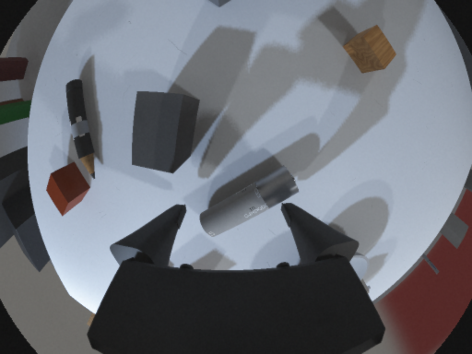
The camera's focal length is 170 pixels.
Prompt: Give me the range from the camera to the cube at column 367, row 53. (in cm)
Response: Approximately 6cm

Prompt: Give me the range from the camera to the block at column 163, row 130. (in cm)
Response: Approximately 7cm

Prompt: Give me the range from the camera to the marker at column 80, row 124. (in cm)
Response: Approximately 9cm

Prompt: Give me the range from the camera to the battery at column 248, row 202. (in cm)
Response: Approximately 10cm

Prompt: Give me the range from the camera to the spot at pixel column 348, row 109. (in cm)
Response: Approximately 10cm

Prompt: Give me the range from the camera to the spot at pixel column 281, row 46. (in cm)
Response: Approximately 8cm

